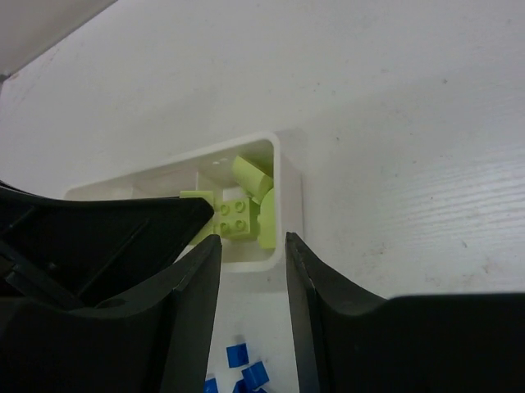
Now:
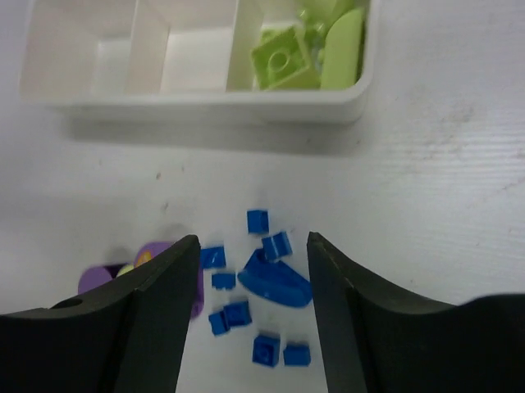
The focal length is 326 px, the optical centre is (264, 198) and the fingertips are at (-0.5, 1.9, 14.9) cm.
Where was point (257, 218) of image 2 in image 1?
[235, 353]
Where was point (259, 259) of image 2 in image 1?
[241, 389]
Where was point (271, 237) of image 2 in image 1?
[248, 367]
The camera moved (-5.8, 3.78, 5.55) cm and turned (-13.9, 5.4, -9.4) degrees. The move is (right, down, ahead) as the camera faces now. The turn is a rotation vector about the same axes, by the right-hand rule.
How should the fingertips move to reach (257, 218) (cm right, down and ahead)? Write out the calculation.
Match in image 1: (235, 353)
Lens distortion: small
Without the rotation = (235, 353) rotated by (13.9, -5.4, 9.4) degrees = (190, 258)
Shift in x = 190 - 257 = -67 px
Pixels from centre = 190 - 264 = -74 px
Depth = (focal length * move right - pixels from centre * move ahead) / shift = (326 * (-5.8) - (-74) * 5.55) / (-67) = (-1890.8 - (-410.7)) / (-67) = -1480.1 / (-67) = 22.1 cm
Right of the camera = (x - centre x) * depth / focal length = (257 - 264) * 22.1 / 326 = -0.5 cm
Down from the camera = (y - centre y) * depth / focal length = (218 - 198) * 22.1 / 326 = 1.4 cm
From the fingertips = (right, down, depth) - fingertips = (-0.5, 1.4, 22.1) - (-0.5, 1.9, 14.9) = (0.0, -0.5, 7.2) cm
Between the fingers? no
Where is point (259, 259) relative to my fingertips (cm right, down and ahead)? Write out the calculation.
Match in image 1: (241, 389)
Lens distortion: small
Without the rotation = (241, 389) rotated by (13.9, -5.4, 9.4) degrees = (191, 289)
Shift in x = 191 - 259 = -68 px
Pixels from centre = 191 - 264 = -73 px
Depth = (focal length * move right - pixels from centre * move ahead) / shift = (326 * (-5.8) - (-73) * 5.55) / (-68) = (-1890.8 - (-405.15)) / (-68) = -1485.65 / (-68) = 21.8 cm
Right of the camera = (x - centre x) * depth / focal length = (259 - 264) * 21.8 / 326 = -0.3 cm
Down from the camera = (y - centre y) * depth / focal length = (259 - 198) * 21.8 / 326 = 4.1 cm
From the fingertips = (right, down, depth) - fingertips = (-0.3, 4.1, 21.8) - (-0.5, 1.9, 14.9) = (0.2, 2.2, 6.9) cm
Between the fingers? no
